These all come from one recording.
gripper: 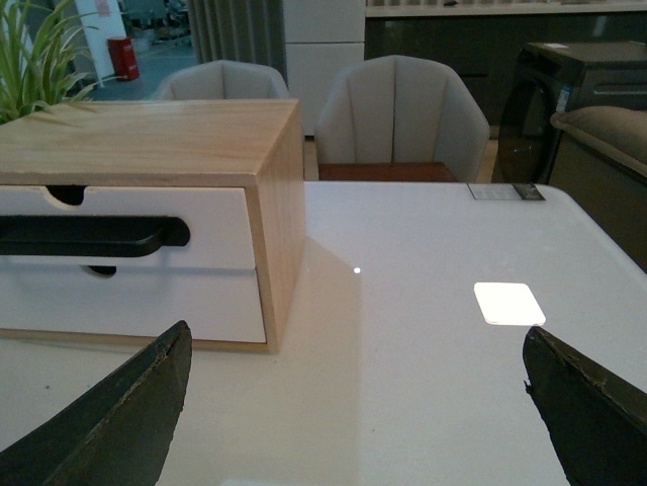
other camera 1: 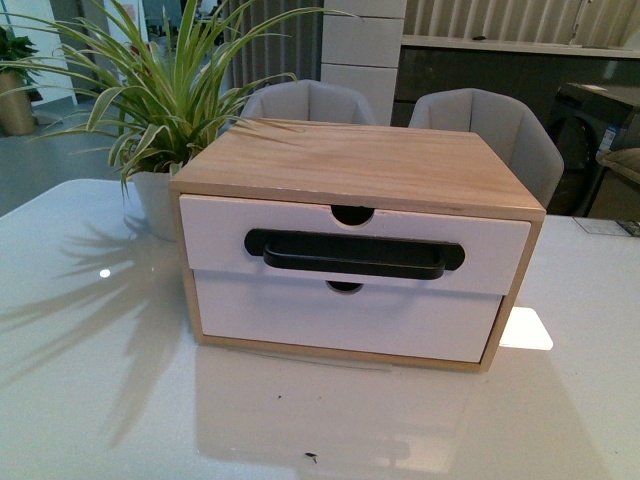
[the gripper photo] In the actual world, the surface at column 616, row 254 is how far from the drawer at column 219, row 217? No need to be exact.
617 mm
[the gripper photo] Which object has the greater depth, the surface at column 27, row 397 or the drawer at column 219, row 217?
The surface at column 27, row 397
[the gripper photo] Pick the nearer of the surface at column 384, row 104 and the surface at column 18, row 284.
The surface at column 18, row 284
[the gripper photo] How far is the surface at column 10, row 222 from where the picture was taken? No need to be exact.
355 mm
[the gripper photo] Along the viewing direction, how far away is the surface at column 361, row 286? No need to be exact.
559 mm
